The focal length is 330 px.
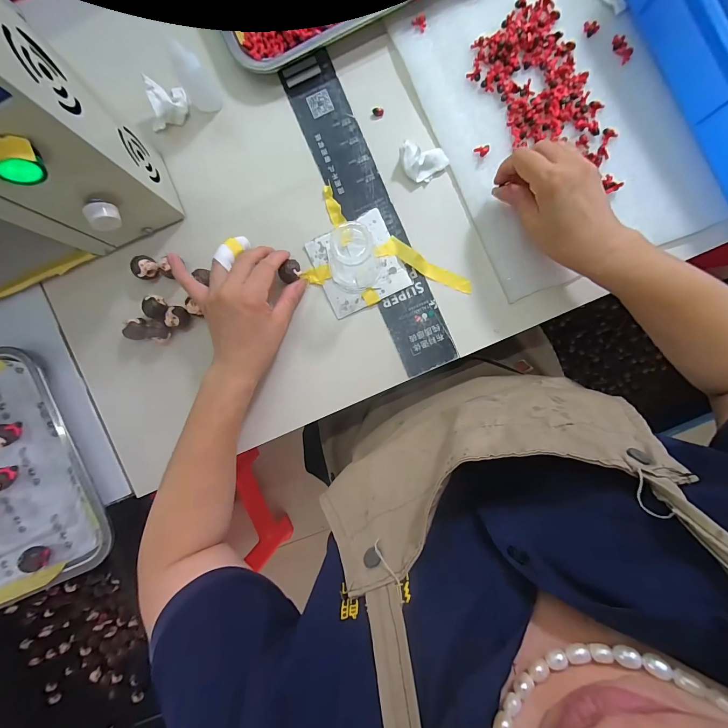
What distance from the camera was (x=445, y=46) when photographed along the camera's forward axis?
34.6 centimetres

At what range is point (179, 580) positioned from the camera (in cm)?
28.6

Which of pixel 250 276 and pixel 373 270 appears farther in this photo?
pixel 373 270

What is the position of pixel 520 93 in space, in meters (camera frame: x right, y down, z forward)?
(0.164, -0.283, 0.341)

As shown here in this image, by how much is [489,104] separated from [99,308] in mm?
490

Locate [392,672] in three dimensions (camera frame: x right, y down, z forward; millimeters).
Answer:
(15, 161, 169)

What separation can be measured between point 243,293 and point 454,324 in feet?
0.719

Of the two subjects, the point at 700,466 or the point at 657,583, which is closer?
the point at 657,583

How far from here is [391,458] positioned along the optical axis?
0.921ft

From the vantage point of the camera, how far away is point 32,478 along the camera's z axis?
375mm

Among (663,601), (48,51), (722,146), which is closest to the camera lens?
(663,601)

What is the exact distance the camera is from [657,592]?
15.4cm

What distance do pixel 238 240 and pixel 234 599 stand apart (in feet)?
1.038

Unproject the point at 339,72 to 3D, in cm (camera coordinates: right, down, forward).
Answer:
(-2.7, -32.0, 35.8)

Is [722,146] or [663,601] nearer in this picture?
[663,601]

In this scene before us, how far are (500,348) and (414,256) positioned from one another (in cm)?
21.1

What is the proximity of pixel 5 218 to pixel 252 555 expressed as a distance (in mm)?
973

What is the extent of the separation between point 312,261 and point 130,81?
0.318 meters

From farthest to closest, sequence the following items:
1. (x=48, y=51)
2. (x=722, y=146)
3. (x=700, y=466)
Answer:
(x=722, y=146), (x=48, y=51), (x=700, y=466)

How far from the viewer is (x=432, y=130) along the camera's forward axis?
0.351 meters

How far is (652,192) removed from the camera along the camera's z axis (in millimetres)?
341

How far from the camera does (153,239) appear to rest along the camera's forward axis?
1.204ft

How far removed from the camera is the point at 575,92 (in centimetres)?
33.4
